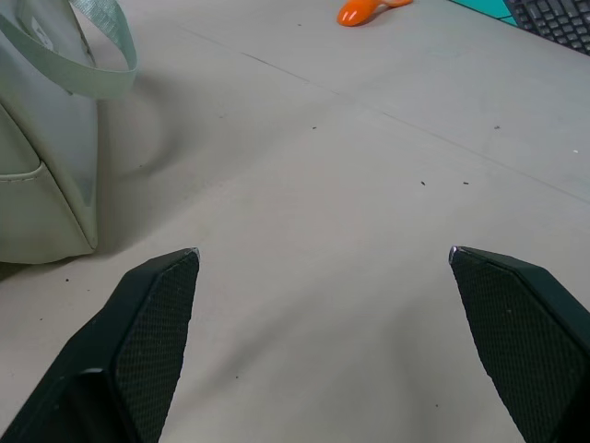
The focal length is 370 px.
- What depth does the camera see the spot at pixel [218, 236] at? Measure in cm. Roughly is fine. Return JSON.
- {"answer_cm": 21}
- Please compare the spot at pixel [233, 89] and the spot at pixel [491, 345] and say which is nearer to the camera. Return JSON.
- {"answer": "spot at pixel [491, 345]"}
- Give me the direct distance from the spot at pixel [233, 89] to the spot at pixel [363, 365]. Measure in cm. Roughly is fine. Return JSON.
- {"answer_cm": 24}
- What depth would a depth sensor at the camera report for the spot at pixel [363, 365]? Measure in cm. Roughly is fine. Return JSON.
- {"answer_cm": 16}
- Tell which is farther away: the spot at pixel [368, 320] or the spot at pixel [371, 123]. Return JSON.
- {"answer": "spot at pixel [371, 123]"}
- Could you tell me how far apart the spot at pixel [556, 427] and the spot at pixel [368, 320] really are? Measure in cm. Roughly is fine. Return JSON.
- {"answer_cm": 12}
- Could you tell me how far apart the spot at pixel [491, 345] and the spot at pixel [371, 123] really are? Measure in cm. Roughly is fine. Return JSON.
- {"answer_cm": 23}
